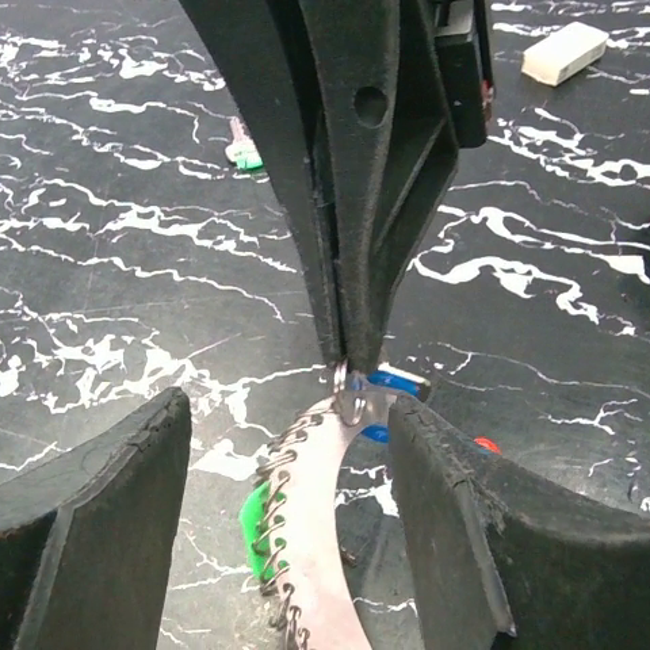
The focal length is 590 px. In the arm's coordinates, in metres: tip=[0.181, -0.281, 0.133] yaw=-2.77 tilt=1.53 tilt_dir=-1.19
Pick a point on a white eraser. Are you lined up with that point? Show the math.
White eraser: pixel (572, 48)
Spot straight below the gripper: (318, 546)
Error right in the image ≈ 0.191 m
Error up in the image ≈ 0.339 m
Image right, in the arm's axes = (cos(yaw), sin(yaw)) = (cos(-2.77), sin(-2.77)) = (-0.932, -0.363)
Image up, in the arm's axes = (-sin(yaw), cos(yaw)) = (0.363, -0.932)
Move = error right × image right + error up × image up = 0.191 × (-0.932, -0.363) + 0.339 × (0.363, -0.932) = (-0.055, -0.385) m
Goal = tip + move = (0.181, -0.281) + (-0.055, -0.385) = (0.126, -0.666) m
Distance to move = √((-0.055)² + (-0.385)²) = 0.389 m
Lined up (within 0.02 m)? 0.389 ≥ 0.02, so no
